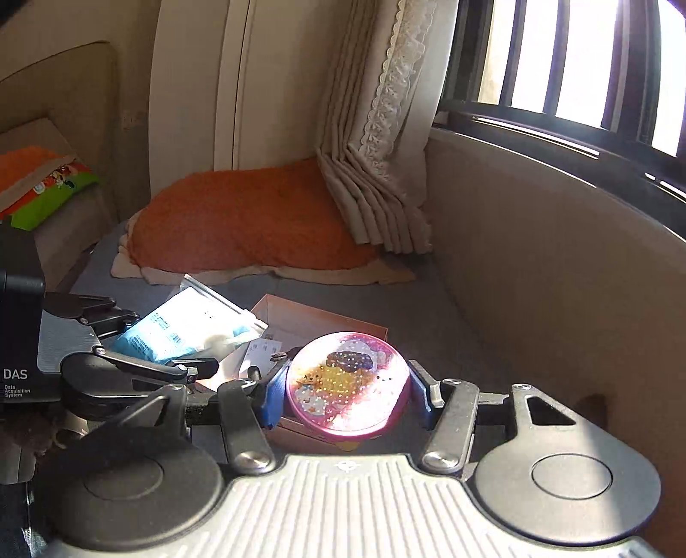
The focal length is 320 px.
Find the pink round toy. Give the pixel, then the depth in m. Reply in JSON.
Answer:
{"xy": [347, 381], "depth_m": 0.122}

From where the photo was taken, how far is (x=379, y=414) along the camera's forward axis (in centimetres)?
11.3

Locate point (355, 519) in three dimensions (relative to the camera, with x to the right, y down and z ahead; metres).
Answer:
(0.002, 0.038, 0.042)

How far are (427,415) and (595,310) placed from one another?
31.9 centimetres

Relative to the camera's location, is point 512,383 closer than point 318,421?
No

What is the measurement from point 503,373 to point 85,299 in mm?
545

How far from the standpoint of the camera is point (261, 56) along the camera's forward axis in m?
0.681

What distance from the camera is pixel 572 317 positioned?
0.319 metres

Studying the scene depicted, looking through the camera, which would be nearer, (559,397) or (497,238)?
(559,397)

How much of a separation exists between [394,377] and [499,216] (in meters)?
0.444

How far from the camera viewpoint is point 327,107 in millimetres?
638

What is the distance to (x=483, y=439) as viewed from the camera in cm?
35.8

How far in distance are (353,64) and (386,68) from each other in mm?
73

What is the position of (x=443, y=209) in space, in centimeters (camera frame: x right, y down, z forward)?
(21.3, -17.2, 65.4)

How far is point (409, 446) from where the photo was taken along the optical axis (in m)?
0.359

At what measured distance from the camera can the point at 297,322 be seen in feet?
1.529

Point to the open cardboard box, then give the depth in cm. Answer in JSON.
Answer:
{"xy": [319, 319], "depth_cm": 46.1}

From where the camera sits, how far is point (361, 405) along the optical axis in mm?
115

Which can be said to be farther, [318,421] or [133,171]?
[133,171]
